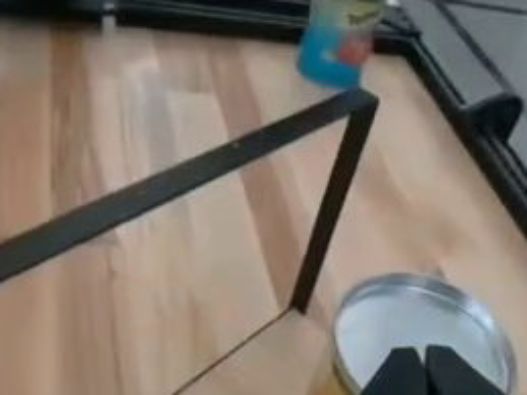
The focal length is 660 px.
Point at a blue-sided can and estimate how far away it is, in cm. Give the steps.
Location: (334, 51)
Edges: (310, 17), (373, 34)
Size in the image = √((373 − 310)² + (34 − 17)²) = 65 px
Actual size ≈ 6.0 cm
Distance = focal length × actual size / size in the image = 660 × 6.0 / 65 = 60.9 cm
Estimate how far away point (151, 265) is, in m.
0.411
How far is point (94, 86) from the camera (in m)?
0.532
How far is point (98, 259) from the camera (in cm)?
40.3
